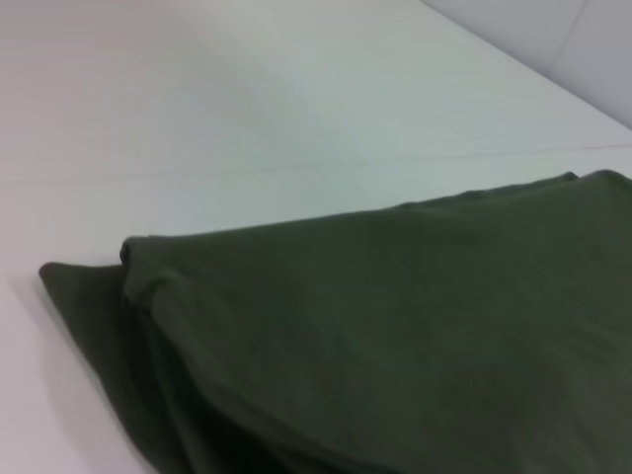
Q: Is point (577, 309) more in the foreground than point (190, 341)? Reply YES or NO.
A: NO.
Q: Estimate how far from the lens point (118, 381) is. Roughly is fine.
A: Approx. 251 mm.
Q: Relative to the camera, is point (276, 292) nearer than point (220, 443)? Reply YES or NO.
A: NO.
Q: Which is closer to where the photo was taken from, point (592, 51) or point (239, 71)?
A: Point (239, 71).
Q: What's the distance between point (118, 381) and point (190, 341)? Roughly is fine.
A: Approx. 35 mm.
Q: Give the 3D distance separating point (577, 309) and point (239, 71). Roughly is fine.
A: Approx. 361 mm.
